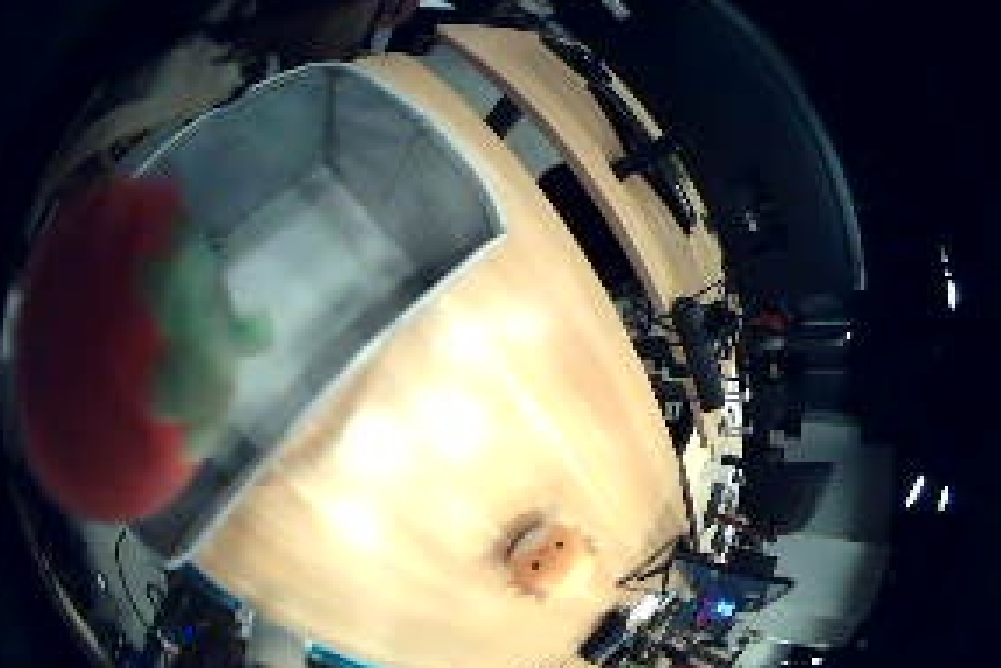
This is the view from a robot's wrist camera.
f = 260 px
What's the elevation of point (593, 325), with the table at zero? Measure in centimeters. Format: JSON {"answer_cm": 0.0}
